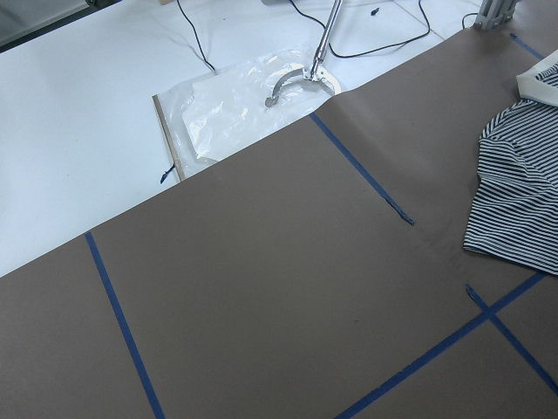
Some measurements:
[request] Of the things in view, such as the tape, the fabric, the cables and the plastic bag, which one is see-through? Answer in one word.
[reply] Bag
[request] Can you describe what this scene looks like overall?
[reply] A brown surface marked with strips of blue tape fills most of the view, with a white surface beyond it. Striped fabric lies at the right edge, and a clear plastic bag sits near the top beside a curved metal piece on a pole. A few dark cables run across the white area.
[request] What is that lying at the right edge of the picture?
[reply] Striped fabric, perhaps a garment
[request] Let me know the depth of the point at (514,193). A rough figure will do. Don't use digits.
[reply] twenty-three inches
